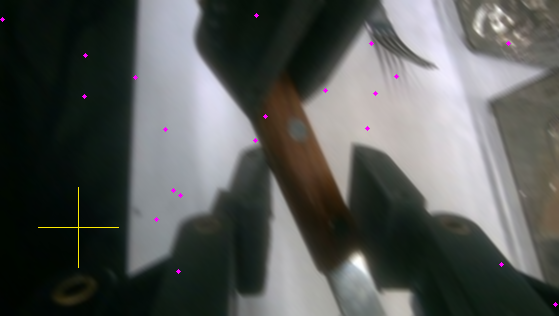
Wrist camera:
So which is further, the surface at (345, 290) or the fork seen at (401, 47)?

the fork seen at (401, 47)

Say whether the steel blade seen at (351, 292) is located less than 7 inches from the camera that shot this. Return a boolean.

true

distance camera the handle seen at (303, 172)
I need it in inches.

roughly 3.3 inches

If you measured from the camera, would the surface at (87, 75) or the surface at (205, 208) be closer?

the surface at (205, 208)

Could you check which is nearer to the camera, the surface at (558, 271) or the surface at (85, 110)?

the surface at (85, 110)

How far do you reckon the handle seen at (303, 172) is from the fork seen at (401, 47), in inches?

roughly 7.0 inches

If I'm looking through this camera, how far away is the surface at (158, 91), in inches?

roughly 5.5 inches

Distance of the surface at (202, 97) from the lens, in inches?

roughly 5.8 inches

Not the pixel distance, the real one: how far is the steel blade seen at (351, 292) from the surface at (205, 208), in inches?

roughly 2.8 inches

